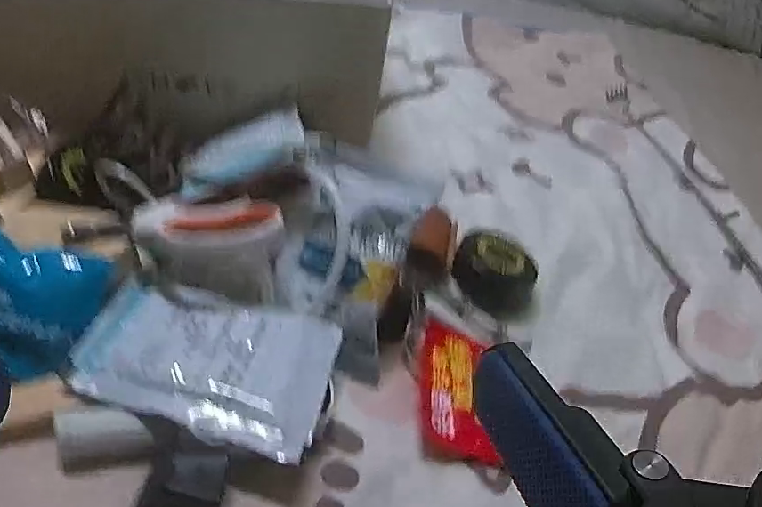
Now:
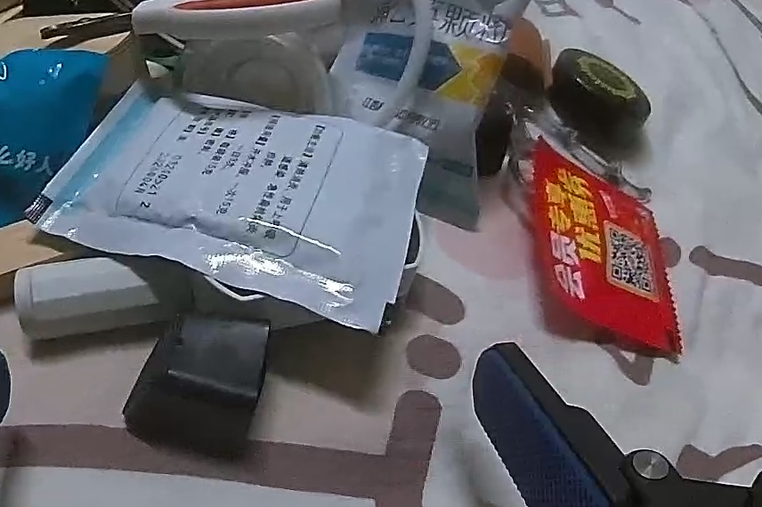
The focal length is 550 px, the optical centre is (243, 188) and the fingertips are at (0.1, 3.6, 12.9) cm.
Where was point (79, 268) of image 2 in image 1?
[100, 415]
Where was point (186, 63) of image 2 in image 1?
[170, 260]
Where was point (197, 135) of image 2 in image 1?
[179, 325]
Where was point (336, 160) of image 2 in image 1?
[275, 345]
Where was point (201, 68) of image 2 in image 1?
[181, 268]
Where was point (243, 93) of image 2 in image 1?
[211, 285]
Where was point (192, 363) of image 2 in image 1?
[177, 480]
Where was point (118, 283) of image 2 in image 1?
[127, 426]
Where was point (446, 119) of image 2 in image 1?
[355, 313]
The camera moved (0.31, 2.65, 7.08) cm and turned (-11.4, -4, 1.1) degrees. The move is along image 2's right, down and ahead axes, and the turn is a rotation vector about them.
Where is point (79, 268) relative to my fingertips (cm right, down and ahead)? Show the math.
Same point in image 1: (100, 415)
Lens distortion: too large to triangulate
Depth by eye ≈ 13.7 cm
Right of the camera ≈ -4.3 cm
Down from the camera ≈ 2.1 cm
From the fingertips = (right, down, depth) - fingertips = (-4.3, 2.1, 13.7) - (0.1, 3.6, 12.9) = (-4.4, -1.5, 0.8) cm
Between the fingers? maybe
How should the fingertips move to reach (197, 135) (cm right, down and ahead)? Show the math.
Same point in image 1: (179, 325)
Lens distortion: too large to triangulate
Depth by eye ≈ 15.8 cm
Right of the camera = (x - centre x) × depth / focal length = (197 - 243) × 15.8 / 550 = -1.3 cm
Down from the camera = (y - centre y) × depth / focal length = (135 - 188) × 15.8 / 550 = -1.5 cm
From the fingertips = (right, down, depth) - fingertips = (-1.3, -1.5, 15.8) - (0.1, 3.6, 12.9) = (-1.4, -5.1, 2.9) cm
Between the fingers? no
